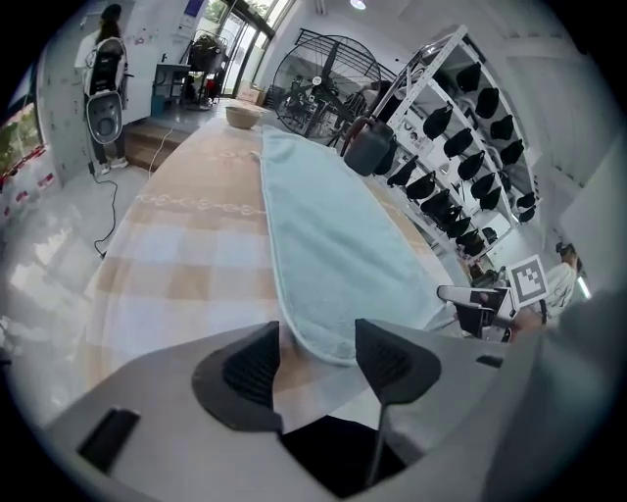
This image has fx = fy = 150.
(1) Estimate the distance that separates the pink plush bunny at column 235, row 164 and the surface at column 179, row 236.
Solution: I'd need a view that shows the pink plush bunny, and this one doesn't.
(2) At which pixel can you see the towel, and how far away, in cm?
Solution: column 334, row 235, 21 cm
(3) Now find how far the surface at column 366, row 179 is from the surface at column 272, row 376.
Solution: 65 cm or so.
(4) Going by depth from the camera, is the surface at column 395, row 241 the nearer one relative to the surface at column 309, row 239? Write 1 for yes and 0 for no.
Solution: 0
